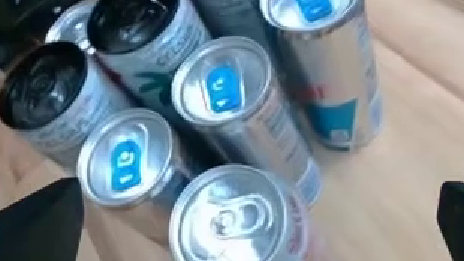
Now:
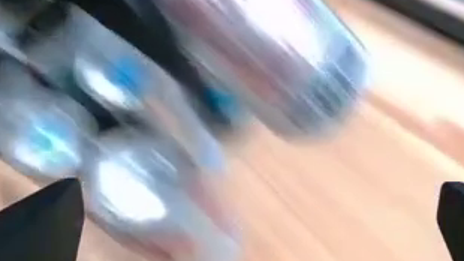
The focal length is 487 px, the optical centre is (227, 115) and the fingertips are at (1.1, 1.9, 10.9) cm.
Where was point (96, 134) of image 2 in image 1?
[190, 165]
